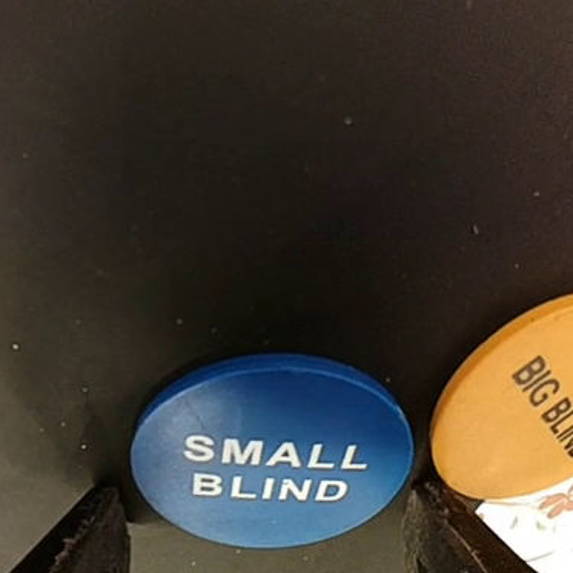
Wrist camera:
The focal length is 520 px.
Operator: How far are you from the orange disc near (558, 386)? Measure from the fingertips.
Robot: 5.9 cm
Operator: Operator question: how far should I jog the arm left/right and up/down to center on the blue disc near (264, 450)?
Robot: left: 0.0 cm, then up: 2.3 cm
